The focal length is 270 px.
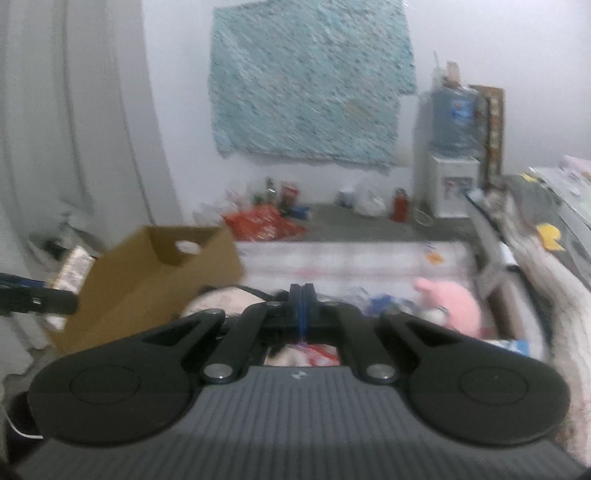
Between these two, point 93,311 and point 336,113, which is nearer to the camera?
point 93,311

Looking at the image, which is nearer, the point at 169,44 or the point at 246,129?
the point at 169,44

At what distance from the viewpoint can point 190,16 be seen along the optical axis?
53.07 inches

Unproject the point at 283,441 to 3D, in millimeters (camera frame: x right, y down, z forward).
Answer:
(-3, 37, 37)

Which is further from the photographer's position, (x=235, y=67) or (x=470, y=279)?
(x=235, y=67)

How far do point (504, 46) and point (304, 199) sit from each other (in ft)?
5.819

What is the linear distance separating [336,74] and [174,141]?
1.061 meters

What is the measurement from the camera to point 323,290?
1.603 feet

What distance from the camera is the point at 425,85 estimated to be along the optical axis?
138.9 centimetres

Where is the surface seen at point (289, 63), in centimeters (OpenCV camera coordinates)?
(-7.0, -104.4, 153.9)

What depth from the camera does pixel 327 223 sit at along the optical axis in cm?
166.7

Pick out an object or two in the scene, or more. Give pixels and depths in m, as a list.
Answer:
- black-haired doll (218,299): 0.337 m
- pink plush (454,306): 0.292 m
- box (155,273): 0.642 m

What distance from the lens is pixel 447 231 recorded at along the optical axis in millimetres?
1376

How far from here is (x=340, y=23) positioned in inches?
52.92

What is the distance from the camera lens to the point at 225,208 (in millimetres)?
1691

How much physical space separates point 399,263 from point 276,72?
1.554 metres

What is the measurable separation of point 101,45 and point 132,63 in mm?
268

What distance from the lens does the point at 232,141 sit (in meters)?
1.856
